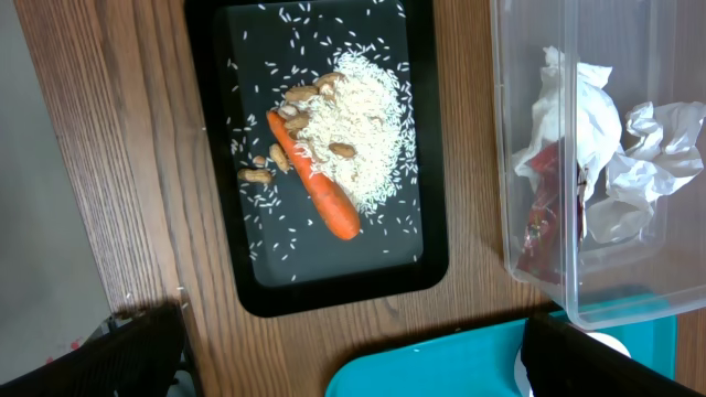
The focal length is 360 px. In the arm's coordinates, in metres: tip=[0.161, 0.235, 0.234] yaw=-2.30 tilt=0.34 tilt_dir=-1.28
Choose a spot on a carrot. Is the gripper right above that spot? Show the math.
Carrot: pixel (337, 211)
Spot straight below the gripper: (305, 194)
Error right in the picture ≈ 0.026 m
Error up in the picture ≈ -0.012 m
Picture right, in the arm's axes = (cos(yaw), sin(yaw)) = (cos(-2.30), sin(-2.30)) = (-0.666, -0.746)
Picture up, in the arm's axes = (-sin(yaw), cos(yaw)) = (0.746, -0.666)
Move = error right * picture right + error up * picture up = 0.026 * (-0.666, -0.746) + (-0.012) * (0.746, -0.666) = (-0.026, -0.011) m
Target = tip + move = (0.161, 0.235) + (-0.026, -0.011) = (0.135, 0.224) m
Distance to move = sqrt((-0.026)^2 + (-0.011)^2) = 0.028 m
Lined up (within 0.02 m)? 0.028 >= 0.02, so no
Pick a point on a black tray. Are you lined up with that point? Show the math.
Black tray: pixel (334, 271)
Spot straight below the gripper: (305, 194)
Error right in the picture ≈ 0.027 m
Error up in the picture ≈ -0.077 m
Picture right, in the arm's axes = (cos(yaw), sin(yaw)) = (cos(-2.30), sin(-2.30)) = (-0.666, -0.746)
Picture up, in the arm's axes = (-sin(yaw), cos(yaw)) = (0.746, -0.666)
Move = error right * picture right + error up * picture up = 0.027 * (-0.666, -0.746) + (-0.077) * (0.746, -0.666) = (-0.075, 0.031) m
Target = tip + move = (0.161, 0.235) + (-0.075, 0.031) = (0.086, 0.266) m
Distance to move = sqrt((-0.075)^2 + 0.031^2) = 0.081 m
Lined up (within 0.02 m)? 0.081 >= 0.02, so no
